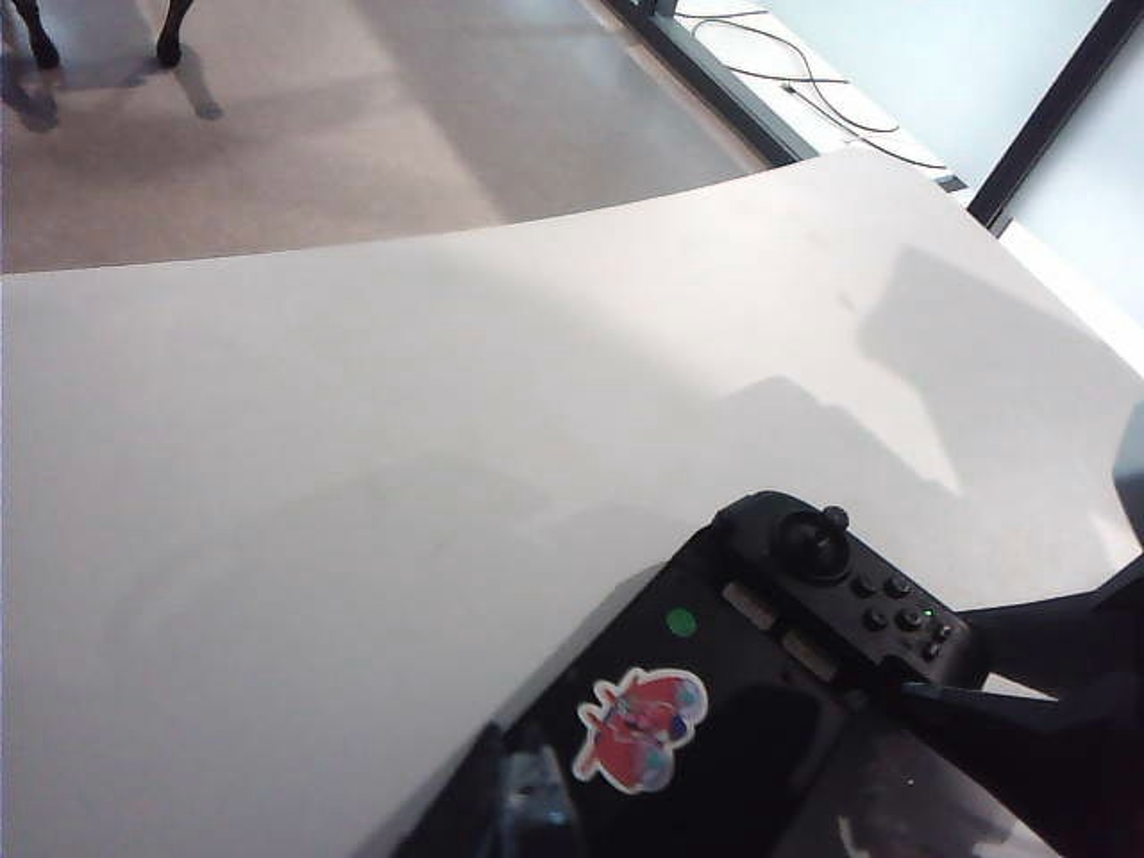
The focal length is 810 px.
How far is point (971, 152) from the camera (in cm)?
152.0
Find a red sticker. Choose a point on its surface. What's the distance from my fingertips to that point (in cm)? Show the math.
Where the fingertips would meet: pixel (507, 756), depth ≈ 9.5 cm
Red sticker: pixel (646, 715), depth ≈ 25.7 cm
Forward = object depth − fingertip depth = 25.7 − 9.5 = 16.2 cm
Right of the fingertips ≈ 2.8 cm
Down from the fingertips ≈ 5.2 cm
Straight-line distance = √(forward² + right² + down²) = √(16.2² + 2.8² + 5.2²) = 17.2 cm
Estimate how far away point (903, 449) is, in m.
0.398
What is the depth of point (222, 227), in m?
1.379
